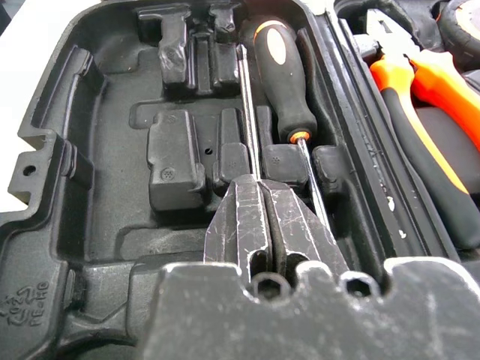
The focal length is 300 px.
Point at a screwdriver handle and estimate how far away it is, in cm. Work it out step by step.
Position in the image: (279, 61)
Edge pixels: (263, 86), (304, 76)
Size in the image = sqrt((304 - 263)^2 + (86 - 76)^2) = 42 px
Actual size: about 2.1 cm
Distance from the camera = focal length * actual size / size in the image = 300 * 2.1 / 42 = 15.0 cm
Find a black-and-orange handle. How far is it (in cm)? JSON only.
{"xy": [392, 71], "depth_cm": 14.4}
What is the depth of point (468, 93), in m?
0.136
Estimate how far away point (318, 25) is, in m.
0.161
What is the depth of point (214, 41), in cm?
17.0
